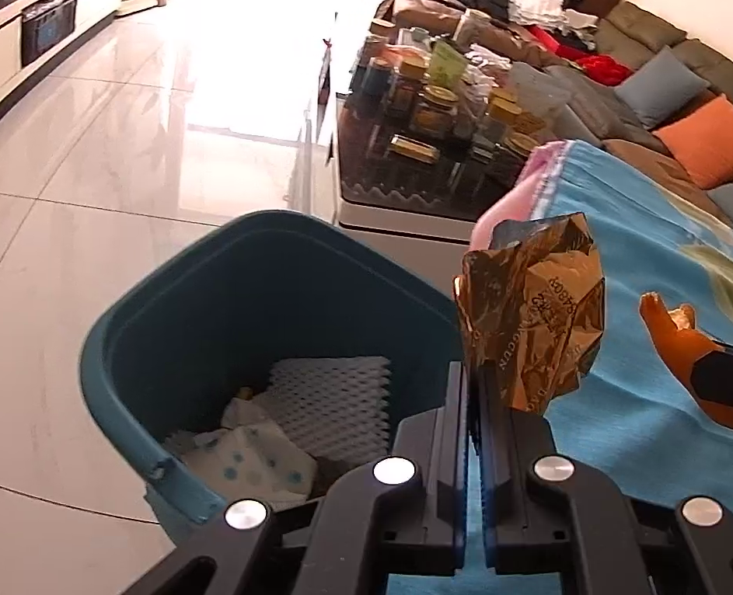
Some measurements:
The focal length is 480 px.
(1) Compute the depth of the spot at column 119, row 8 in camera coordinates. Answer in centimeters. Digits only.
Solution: 200.5
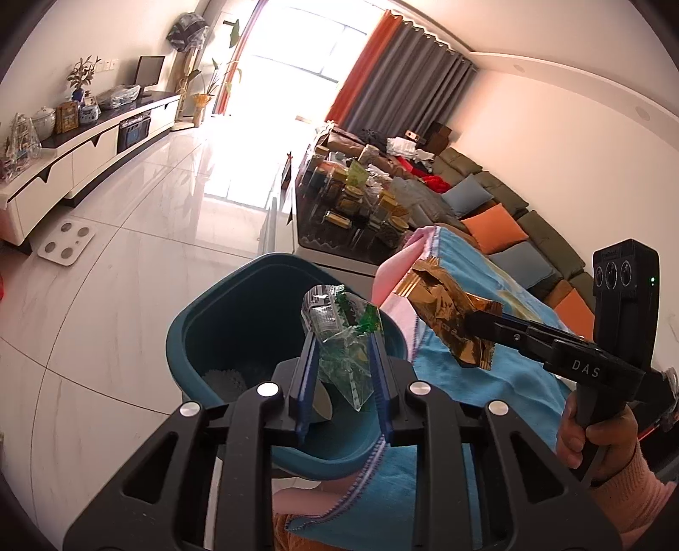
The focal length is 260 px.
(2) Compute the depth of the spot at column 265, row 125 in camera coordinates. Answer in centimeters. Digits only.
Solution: 300.0
